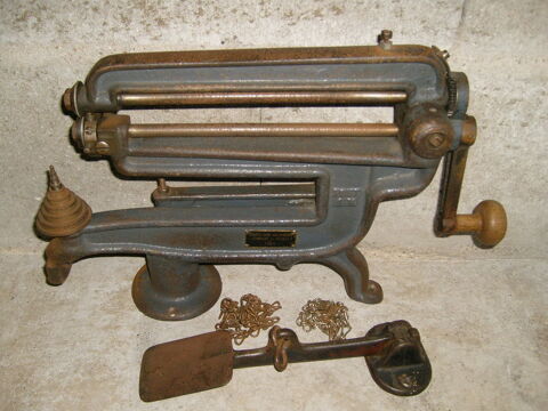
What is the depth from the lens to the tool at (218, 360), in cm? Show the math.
Edges: (140, 363), (428, 356)
Physical span parallel to the image plane: about 30.5 cm
Span in the image = sqrt((428 - 140)^2 + (363 - 356)^2) = 288 px
Focal length: about 550 px
Depth = focal length * physical span / span in the image = 550 * 30.5 / 288 = 58.2 cm
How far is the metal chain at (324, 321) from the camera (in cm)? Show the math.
Edges: (296, 319), (349, 319)
Physical span parallel to the image plane: about 6.3 cm
Span in the image = 349 - 296 = 53 px
Depth = focal length * physical span / span in the image = 550 * 6.3 / 53 = 65.4 cm
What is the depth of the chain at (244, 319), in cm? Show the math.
Edges: (218, 319), (279, 319)
Physical span parallel to the image plane: about 7.2 cm
Span in the image = 279 - 218 = 61 px
Depth = focal length * physical span / span in the image = 550 * 7.2 / 61 = 64.9 cm
